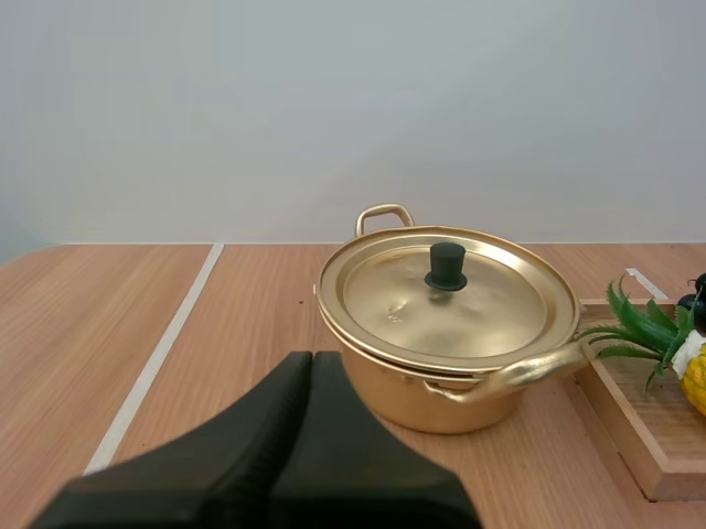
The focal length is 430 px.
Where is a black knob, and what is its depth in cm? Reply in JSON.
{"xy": [445, 276], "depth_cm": 27.6}
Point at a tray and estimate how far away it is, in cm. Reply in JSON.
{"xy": [655, 430], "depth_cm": 26.3}
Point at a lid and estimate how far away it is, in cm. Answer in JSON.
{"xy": [469, 303], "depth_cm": 26.7}
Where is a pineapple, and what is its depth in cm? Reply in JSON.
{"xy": [667, 342], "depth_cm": 27.5}
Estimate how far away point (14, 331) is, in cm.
35.6
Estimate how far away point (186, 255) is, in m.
0.471
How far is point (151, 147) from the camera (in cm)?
43.7
